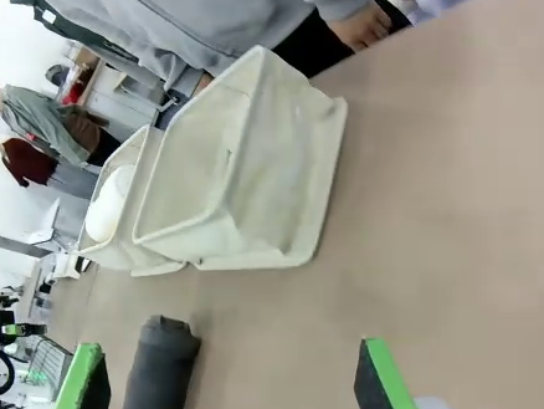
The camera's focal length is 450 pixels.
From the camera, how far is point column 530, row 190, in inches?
12.4 in.

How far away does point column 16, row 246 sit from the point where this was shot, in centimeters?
236.5 cm.

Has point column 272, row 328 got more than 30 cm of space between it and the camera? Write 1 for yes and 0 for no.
1

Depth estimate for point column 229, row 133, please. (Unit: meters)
0.706 m.

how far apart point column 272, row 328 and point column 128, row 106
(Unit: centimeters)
439.8 cm.

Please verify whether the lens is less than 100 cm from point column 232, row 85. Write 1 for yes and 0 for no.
1

